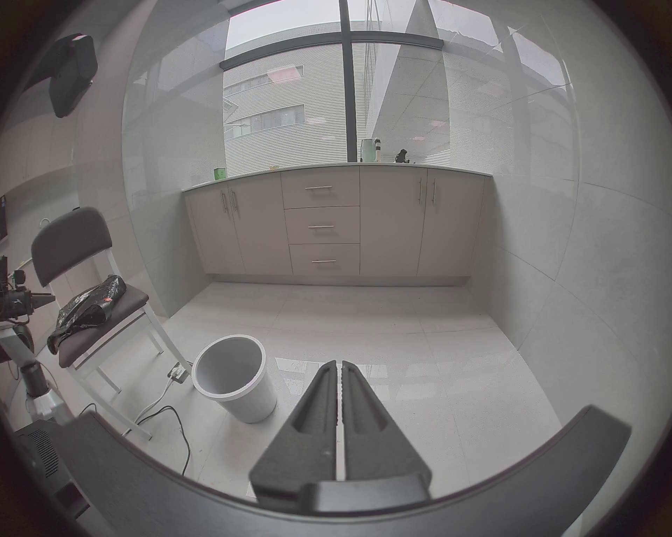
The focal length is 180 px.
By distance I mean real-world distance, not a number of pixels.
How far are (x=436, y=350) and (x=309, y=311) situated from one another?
70.2 cm

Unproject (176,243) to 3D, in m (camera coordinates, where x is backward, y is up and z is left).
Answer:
(-1.006, 0.179, 1.121)

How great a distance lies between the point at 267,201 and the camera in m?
1.012

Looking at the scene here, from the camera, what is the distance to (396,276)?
1.145 meters

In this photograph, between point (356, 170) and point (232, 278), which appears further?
point (232, 278)

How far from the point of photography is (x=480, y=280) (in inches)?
38.80

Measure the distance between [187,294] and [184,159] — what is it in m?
1.007

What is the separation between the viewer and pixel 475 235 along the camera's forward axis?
3.156ft

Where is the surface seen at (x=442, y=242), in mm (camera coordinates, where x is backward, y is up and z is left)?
(-1010, 165, -649)

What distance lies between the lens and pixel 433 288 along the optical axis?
119.8cm

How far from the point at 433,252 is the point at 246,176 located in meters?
1.248

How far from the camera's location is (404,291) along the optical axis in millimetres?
1187

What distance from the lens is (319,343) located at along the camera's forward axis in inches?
32.16

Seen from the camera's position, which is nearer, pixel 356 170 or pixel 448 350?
pixel 448 350

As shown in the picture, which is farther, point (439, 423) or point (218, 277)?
point (218, 277)

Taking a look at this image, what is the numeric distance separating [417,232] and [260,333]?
1043 millimetres

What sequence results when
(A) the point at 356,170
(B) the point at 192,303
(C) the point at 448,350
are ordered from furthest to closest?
(B) the point at 192,303, (A) the point at 356,170, (C) the point at 448,350

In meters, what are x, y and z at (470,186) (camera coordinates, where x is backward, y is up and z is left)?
(-0.840, 0.478, -0.767)

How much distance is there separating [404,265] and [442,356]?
0.587 meters

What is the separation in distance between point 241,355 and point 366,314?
0.667 metres

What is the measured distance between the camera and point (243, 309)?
41.71 inches

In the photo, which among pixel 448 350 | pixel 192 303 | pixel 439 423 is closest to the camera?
pixel 439 423

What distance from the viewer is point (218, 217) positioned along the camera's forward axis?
108.3 centimetres
